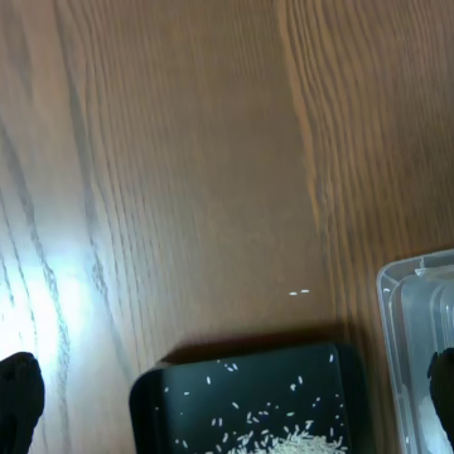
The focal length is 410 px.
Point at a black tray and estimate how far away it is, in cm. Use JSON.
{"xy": [254, 378], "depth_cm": 36.2}
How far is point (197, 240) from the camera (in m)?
0.362
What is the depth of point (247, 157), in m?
0.365
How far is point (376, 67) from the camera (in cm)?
37.0
